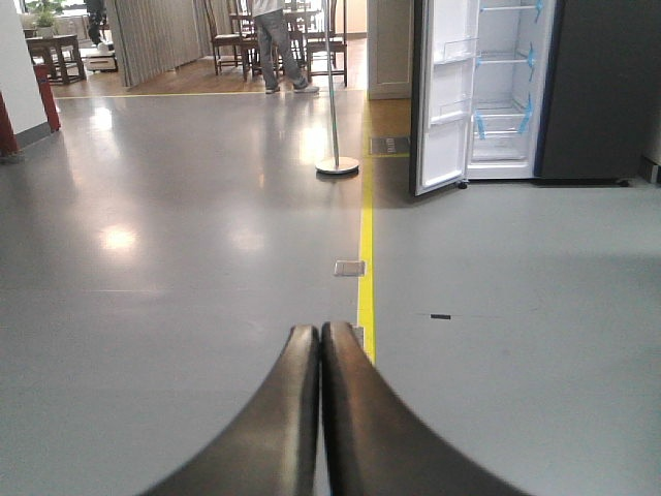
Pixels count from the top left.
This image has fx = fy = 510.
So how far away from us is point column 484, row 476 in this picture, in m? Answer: ~0.06 meters
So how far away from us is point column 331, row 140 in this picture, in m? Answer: ~3.74 meters
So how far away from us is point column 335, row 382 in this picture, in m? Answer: ~0.09 meters
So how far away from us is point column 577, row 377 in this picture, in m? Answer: ~1.40 meters
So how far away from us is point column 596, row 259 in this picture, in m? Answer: ~1.96 meters
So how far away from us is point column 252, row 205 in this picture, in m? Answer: ~2.67 meters
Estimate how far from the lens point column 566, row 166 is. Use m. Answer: ~2.63 meters
